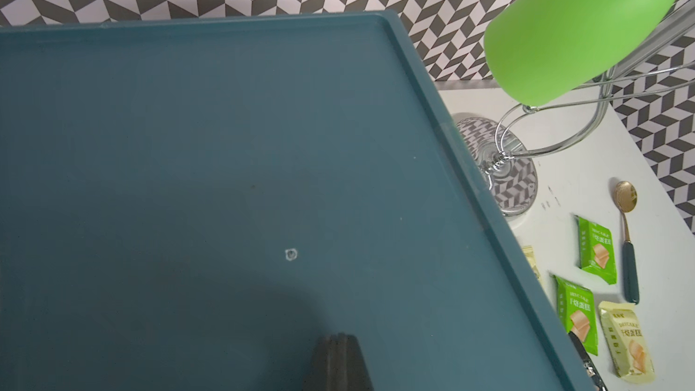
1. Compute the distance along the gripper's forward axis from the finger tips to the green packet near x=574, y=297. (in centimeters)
20.5cm
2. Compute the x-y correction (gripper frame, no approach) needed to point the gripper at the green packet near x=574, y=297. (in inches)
12.4in to the right, then 8.7in down
